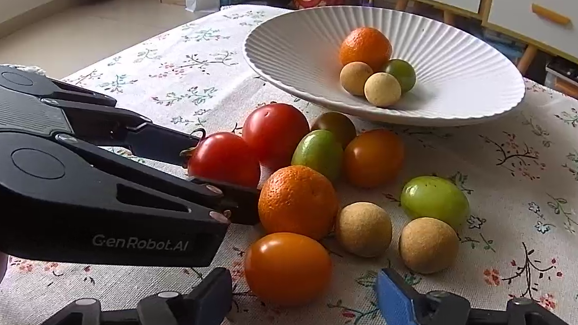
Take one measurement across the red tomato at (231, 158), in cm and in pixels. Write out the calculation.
Real size ≈ 3.3 cm
Edge pixels: (194, 151), (259, 163)
Size in the image = √((259 - 194)² + (163 - 151)²) = 66 px
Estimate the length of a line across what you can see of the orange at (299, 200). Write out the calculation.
Real size ≈ 3.5 cm
Edge pixels: (260, 195), (338, 206)
Size in the image = √((338 - 260)² + (206 - 195)²) = 79 px
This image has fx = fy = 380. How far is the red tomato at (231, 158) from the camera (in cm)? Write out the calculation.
Distance from the camera = focal length × real size / size in the image = 380 × 3.3 / 66 = 19.0 cm
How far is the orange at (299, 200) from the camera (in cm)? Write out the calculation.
Distance from the camera = focal length × real size / size in the image = 380 × 3.5 / 79 = 16.8 cm
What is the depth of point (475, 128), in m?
0.249
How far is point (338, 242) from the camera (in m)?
0.166
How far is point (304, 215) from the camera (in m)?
0.159
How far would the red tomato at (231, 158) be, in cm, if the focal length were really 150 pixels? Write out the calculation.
Distance from the camera = focal length × real size / size in the image = 150 × 3.3 / 66 = 7.5 cm
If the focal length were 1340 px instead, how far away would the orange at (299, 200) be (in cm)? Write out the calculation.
Distance from the camera = focal length × real size / size in the image = 1340 × 3.5 / 79 = 59.4 cm
